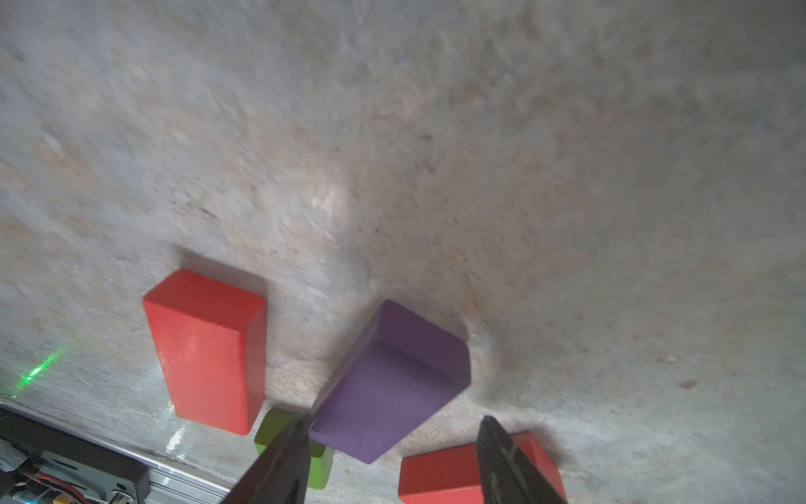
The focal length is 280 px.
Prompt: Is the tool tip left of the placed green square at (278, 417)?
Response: No.

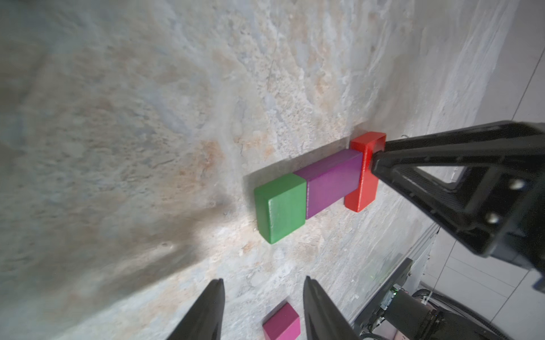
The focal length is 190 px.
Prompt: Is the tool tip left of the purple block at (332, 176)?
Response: Yes.

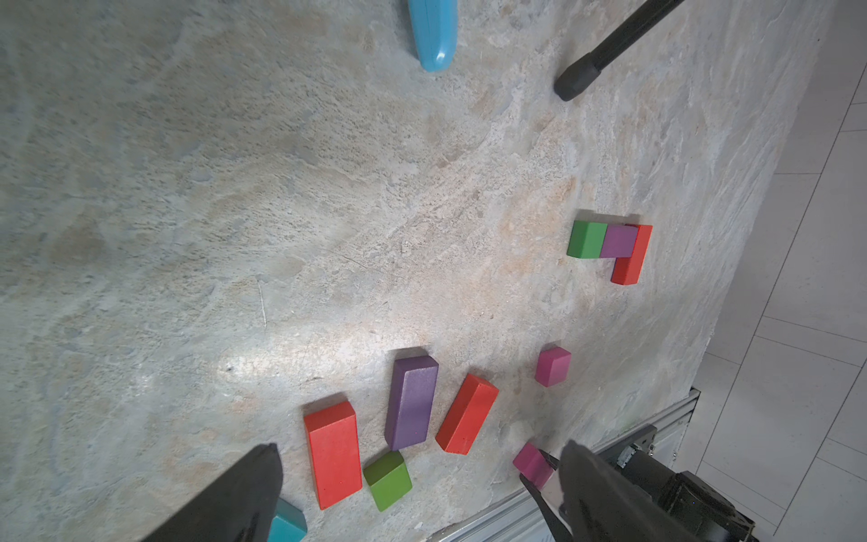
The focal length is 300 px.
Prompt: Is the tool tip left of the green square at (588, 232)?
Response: Yes.

